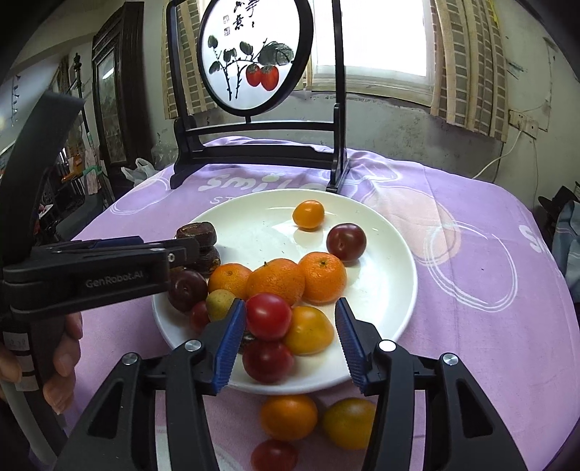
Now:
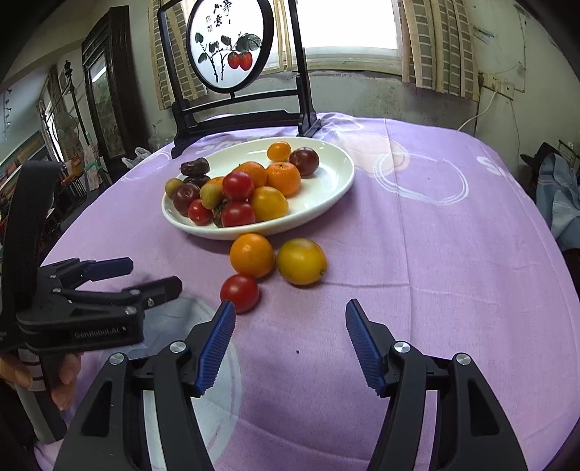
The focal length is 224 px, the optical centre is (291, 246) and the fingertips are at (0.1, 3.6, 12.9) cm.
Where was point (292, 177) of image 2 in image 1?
[338, 282]
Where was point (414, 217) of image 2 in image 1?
[471, 338]
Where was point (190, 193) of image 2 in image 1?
[190, 289]
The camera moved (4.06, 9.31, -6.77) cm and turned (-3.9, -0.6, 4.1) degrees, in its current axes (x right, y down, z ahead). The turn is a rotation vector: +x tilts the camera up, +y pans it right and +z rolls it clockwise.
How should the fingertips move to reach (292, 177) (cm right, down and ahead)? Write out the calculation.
Same point in image 1: (338, 282)
Lens distortion: small
Without the rotation = (338, 282) rotated by (3.9, 0.6, -4.1) degrees = (342, 263)
Disparity in y = 263 - 177 = 86 px
Pixels from centre = 263 - 246 = 17 px
Depth = (focal length * move down - pixels from centre * move ahead) / disparity = (224 * 9.31 - 17 * (-6.77)) / 86 = (2085.44 - (-115.09)) / 86 = 2200.53 / 86 = 25.6 cm
Right of the camera: about 0.1 cm
Down from the camera: about -8.2 cm
Offset = (right, down, depth) - fingertips = (0.1, -8.2, 25.6) - (0.1, 3.6, 12.9) = (0.0, -11.8, 12.7) cm
Between the fingers? no
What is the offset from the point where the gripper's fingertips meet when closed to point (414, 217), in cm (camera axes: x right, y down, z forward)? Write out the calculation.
Same point in image 1: (471, 338)
Lens distortion: too large to triangulate
Estimated depth: about 21.7 cm
Right of the camera: about 13.5 cm
Down from the camera: about -3.2 cm
Offset = (right, down, depth) - fingertips = (13.5, -3.2, 21.7) - (0.1, 3.6, 12.9) = (13.4, -6.8, 8.8) cm
Between the fingers? no
